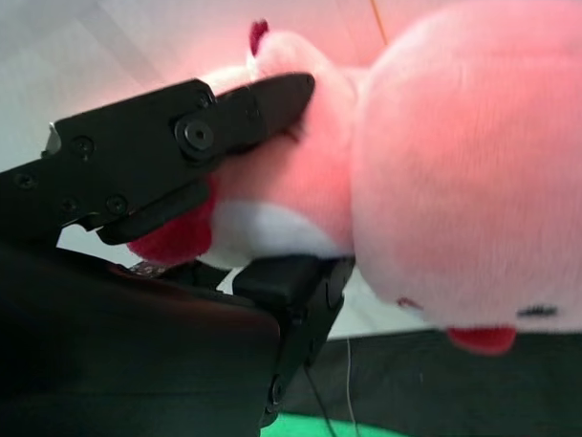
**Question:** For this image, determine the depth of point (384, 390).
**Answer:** around 696 millimeters

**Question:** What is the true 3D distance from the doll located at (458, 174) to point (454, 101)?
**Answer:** around 16 millimeters

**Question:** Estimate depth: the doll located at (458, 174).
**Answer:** around 81 millimeters

